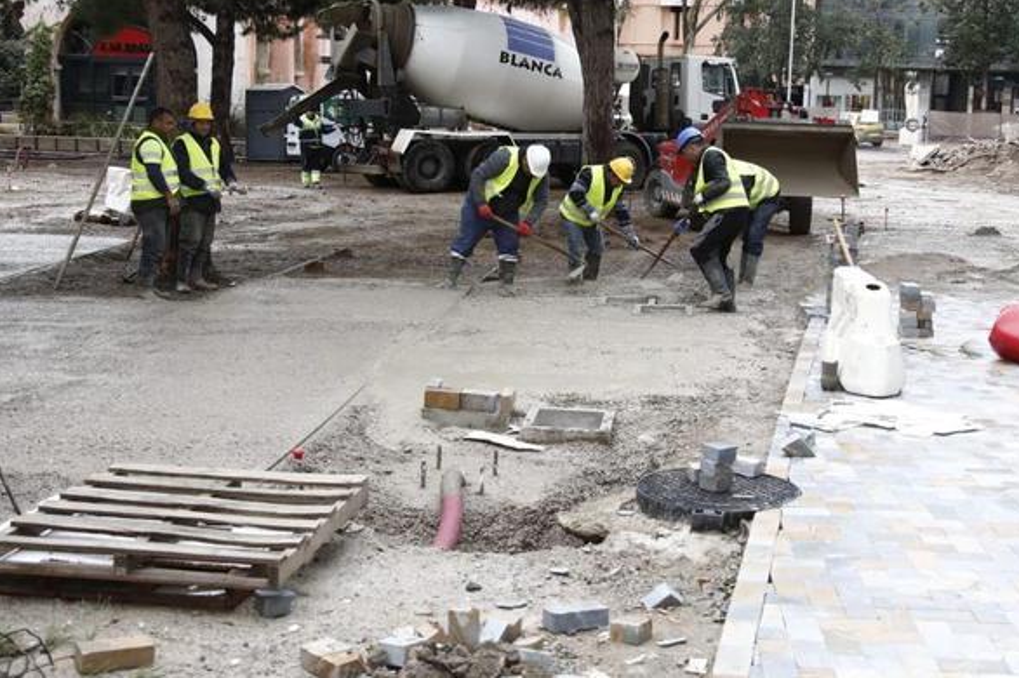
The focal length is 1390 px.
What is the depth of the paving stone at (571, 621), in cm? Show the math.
Opposite edges: (541, 621), (609, 618)
Real size ≈ 23.6 cm
Size in pixels = √((609 − 541)² + (621 − 618)²) = 68 px
Depth = focal length × real size / size in pixels = 1390 × 23.6 / 68 = 482.4 cm
